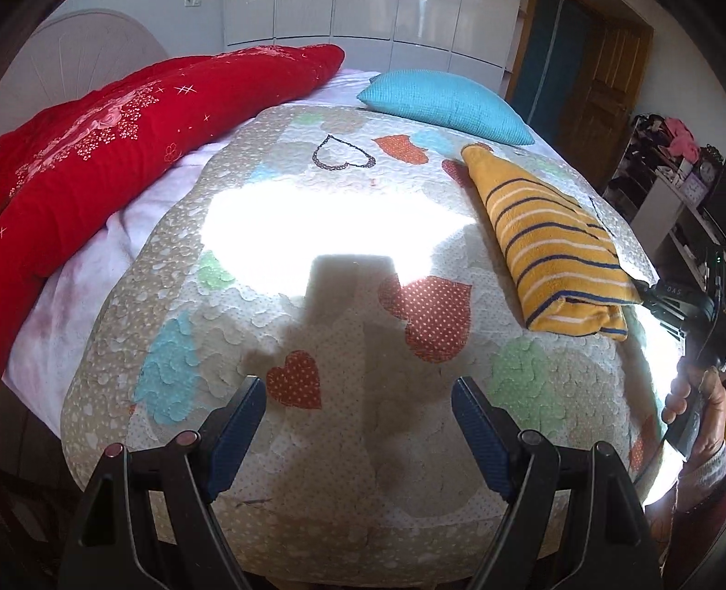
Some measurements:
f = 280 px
What's the depth of the spot at pixel (258, 90) in this frame? The camera is 48.4 centimeters from the spot at pixel (258, 90).
Does the spot at pixel (484, 461) fall at a range of less than 4 centimeters from the camera? True or false? false
what depth is the spot at pixel (158, 438) at The spot at pixel (158, 438) sits about 14.2 centimeters away.
What distance is the spot at pixel (323, 457) from the camera at? The spot at pixel (323, 457) sits about 15.8 centimeters away.
